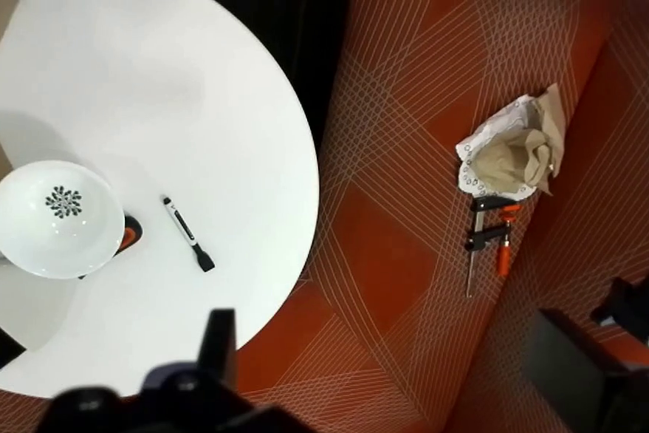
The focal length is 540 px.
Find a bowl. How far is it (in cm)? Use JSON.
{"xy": [55, 209], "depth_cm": 67.3}
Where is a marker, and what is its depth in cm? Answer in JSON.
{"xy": [203, 257], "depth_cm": 76.9}
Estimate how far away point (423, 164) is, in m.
1.105
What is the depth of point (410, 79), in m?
1.019
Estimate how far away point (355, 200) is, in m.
1.119
